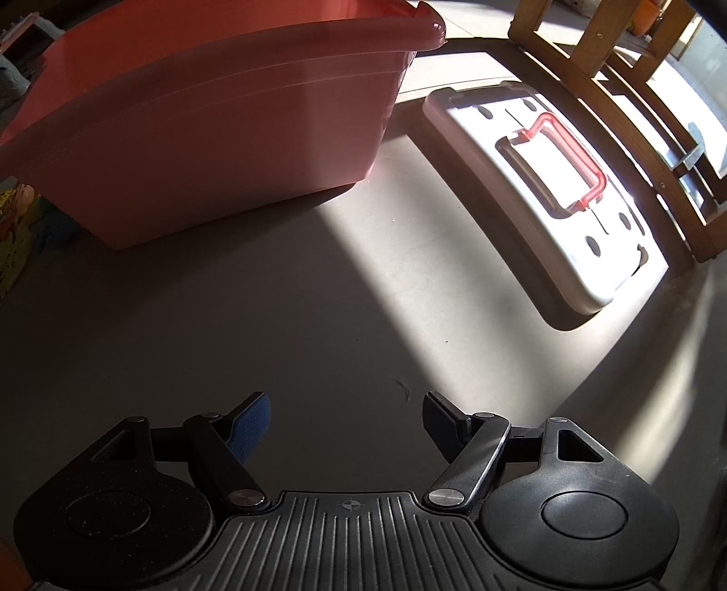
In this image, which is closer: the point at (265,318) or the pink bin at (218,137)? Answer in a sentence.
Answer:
It's the pink bin at (218,137).
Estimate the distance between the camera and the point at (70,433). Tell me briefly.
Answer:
Roughly 200 millimeters from the viewpoint.
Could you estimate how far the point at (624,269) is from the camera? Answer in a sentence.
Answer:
I'd say 259 millimeters.
